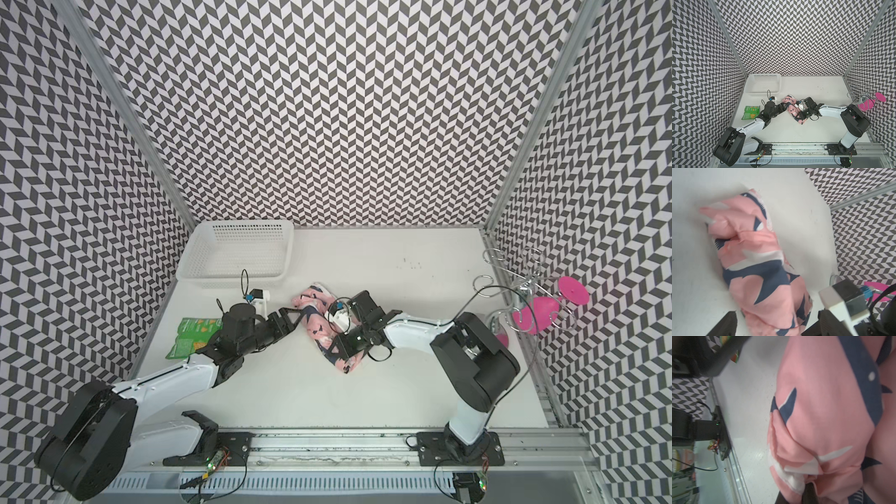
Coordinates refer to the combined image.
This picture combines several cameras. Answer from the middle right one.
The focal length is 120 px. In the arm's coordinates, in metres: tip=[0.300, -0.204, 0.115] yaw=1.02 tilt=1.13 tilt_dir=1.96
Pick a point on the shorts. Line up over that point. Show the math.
Shorts: pixel (758, 278)
Where the gripper would land: (709, 302)
Offset right in the picture ≈ 0.023 m
Offset up in the picture ≈ 0.025 m
Picture right, in the arm's axes = (cos(yaw), sin(yaw)) = (cos(1.02), sin(1.02)) = (0.523, 0.852)
Picture up, in the arm's axes = (-sin(yaw), cos(yaw)) = (-0.852, 0.523)
Move = offset right × picture right + offset up × picture up = 0.023 × (0.523, 0.852) + 0.025 × (-0.852, 0.523) = (-0.009, 0.033) m
Goal = tip + move = (0.300, -0.204) + (-0.009, 0.033) = (0.291, -0.171) m
Length of the move = √((-0.009)² + 0.033²) = 0.034 m
Lined up before the move (within 0.02 m)? 0.034 ≥ 0.02, so no
